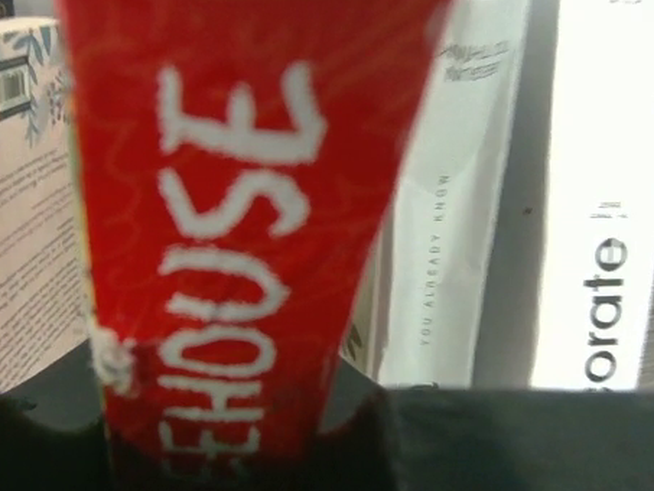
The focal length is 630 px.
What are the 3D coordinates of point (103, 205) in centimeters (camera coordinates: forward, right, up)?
(4.9, -1.8, 0.3)

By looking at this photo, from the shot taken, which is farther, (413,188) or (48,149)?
(48,149)

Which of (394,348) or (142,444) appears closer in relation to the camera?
(142,444)

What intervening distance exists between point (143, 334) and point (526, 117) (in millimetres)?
187

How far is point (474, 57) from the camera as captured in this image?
0.182m

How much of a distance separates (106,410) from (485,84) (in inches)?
6.08

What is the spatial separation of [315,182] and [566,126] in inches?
6.94

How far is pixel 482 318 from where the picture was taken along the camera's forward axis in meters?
0.245

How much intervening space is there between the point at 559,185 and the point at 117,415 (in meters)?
0.177

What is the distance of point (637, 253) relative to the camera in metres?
0.221

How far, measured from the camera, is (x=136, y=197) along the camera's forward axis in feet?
0.158

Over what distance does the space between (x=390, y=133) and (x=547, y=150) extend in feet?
0.574

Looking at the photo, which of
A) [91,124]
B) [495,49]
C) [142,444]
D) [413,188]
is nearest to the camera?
[91,124]

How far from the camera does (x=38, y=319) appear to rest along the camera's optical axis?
275mm

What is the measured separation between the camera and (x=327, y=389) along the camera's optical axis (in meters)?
0.066

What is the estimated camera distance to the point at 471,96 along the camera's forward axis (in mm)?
189

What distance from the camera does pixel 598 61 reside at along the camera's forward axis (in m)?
0.204

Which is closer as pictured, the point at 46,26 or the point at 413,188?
the point at 413,188

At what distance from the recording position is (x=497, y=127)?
0.198 meters

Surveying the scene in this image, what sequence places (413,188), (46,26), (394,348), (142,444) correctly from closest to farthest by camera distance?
(142,444) < (413,188) < (394,348) < (46,26)

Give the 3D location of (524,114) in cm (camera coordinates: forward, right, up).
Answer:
(21.9, 6.4, 4.4)

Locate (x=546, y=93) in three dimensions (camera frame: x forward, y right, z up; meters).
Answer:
(0.208, 0.068, 0.048)

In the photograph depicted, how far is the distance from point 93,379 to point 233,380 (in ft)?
0.101
